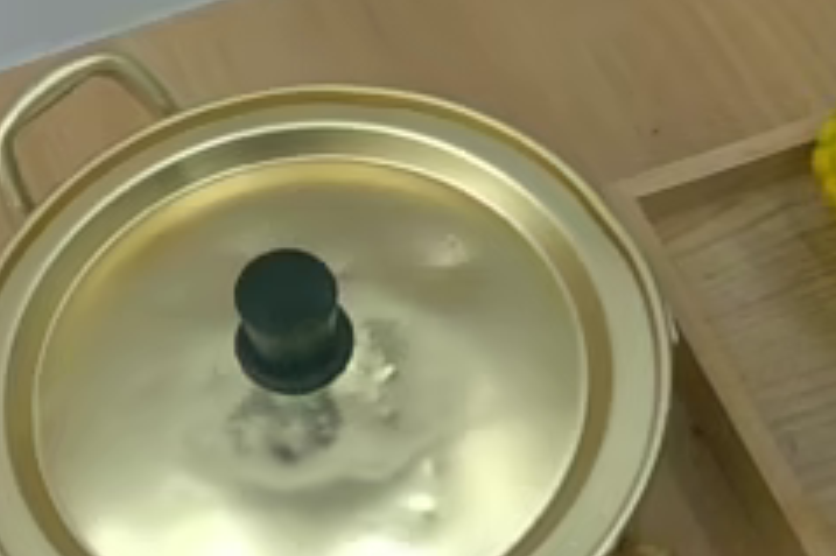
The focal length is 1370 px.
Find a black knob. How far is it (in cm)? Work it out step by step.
Location: (299, 316)
Edges: (295, 250), (295, 396)
Size in pixels = 396 - 250 = 146 px
Real size ≈ 3.4 cm
Distance from the camera = focal length * real size / size in pixels = 1370 * 3.4 / 146 = 31.9 cm
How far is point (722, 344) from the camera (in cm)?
38.6
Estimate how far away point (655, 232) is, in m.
0.41
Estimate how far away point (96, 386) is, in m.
0.33
